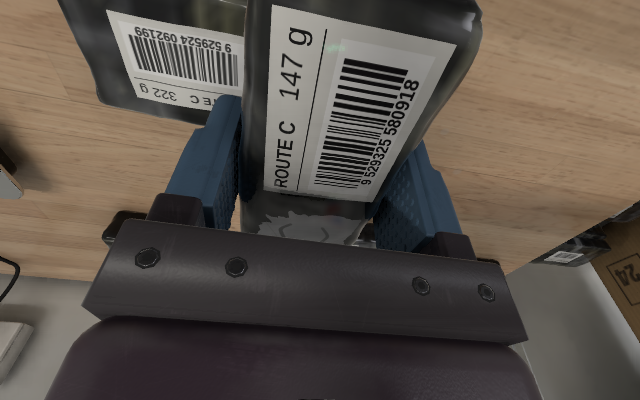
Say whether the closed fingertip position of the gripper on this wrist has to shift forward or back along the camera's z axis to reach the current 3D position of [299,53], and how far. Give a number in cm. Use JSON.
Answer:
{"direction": "back", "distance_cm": 6.2}

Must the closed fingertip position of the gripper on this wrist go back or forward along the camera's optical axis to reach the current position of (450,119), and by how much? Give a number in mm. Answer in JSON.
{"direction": "forward", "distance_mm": 124}

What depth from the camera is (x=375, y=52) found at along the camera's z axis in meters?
0.067

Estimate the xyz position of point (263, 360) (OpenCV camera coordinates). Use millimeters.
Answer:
(-10, 29, 52)

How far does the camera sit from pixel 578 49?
0.673ft

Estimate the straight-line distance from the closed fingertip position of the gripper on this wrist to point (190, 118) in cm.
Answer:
8.2

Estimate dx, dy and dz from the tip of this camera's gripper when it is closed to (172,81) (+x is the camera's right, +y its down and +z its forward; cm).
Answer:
(-7.2, -3.5, 1.4)

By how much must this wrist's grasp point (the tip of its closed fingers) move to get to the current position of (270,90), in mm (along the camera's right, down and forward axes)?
(-12, -5, -54)

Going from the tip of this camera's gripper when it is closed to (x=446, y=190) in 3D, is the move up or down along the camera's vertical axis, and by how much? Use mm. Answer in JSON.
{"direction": "down", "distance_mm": 20}

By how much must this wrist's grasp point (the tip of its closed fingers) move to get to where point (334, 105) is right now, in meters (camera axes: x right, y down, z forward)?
(0.005, -0.002, -0.052)

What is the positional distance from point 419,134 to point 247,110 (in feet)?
0.172

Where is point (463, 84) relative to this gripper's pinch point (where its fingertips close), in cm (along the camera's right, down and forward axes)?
(11.5, -6.8, 9.8)

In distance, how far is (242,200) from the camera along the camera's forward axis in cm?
11.9

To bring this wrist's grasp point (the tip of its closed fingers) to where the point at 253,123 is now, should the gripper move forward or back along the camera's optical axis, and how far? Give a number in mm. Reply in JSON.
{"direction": "back", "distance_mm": 43}

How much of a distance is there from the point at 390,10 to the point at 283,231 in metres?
0.092

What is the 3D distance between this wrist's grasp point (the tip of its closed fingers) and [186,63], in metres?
0.074

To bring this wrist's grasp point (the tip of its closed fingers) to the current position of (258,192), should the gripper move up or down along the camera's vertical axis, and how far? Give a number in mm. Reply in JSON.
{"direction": "down", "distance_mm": 21}

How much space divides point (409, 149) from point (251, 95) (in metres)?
0.051

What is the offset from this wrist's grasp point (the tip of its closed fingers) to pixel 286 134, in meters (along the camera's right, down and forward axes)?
(-0.008, 0.004, -0.044)

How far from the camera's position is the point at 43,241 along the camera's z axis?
0.436 metres
